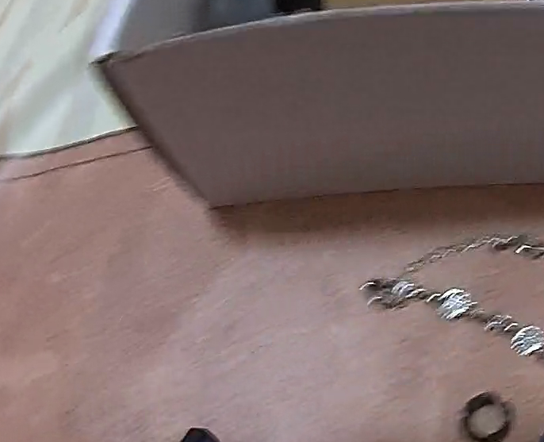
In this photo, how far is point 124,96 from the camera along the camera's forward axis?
4.34 inches

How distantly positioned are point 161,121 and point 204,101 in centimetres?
1.4

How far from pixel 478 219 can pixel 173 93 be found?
92mm

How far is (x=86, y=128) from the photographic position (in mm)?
197

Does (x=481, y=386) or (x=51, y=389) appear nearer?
(x=481, y=386)

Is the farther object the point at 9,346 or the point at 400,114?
the point at 9,346

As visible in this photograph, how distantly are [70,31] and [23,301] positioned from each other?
0.462 feet

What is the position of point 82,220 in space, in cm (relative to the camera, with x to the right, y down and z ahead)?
(-7.1, -0.2, 17.4)

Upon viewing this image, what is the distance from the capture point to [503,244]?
5.07 inches

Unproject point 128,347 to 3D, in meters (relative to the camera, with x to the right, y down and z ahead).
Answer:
(-0.046, 0.037, 0.145)

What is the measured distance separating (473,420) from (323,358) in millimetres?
43

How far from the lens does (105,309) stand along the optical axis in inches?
6.03

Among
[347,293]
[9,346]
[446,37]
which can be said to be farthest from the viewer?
[9,346]

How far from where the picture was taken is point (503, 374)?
0.369 ft

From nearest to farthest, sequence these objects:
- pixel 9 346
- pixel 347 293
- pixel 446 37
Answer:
pixel 446 37
pixel 347 293
pixel 9 346

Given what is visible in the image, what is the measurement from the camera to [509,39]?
86mm

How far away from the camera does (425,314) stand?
0.412ft

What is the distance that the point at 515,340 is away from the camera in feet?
0.379

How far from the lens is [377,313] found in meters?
0.129

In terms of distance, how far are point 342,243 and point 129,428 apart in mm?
85

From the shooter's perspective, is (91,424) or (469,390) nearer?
(469,390)

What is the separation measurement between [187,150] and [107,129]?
80 mm

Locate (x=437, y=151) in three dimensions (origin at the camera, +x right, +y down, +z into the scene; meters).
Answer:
(0.044, -0.020, 0.125)
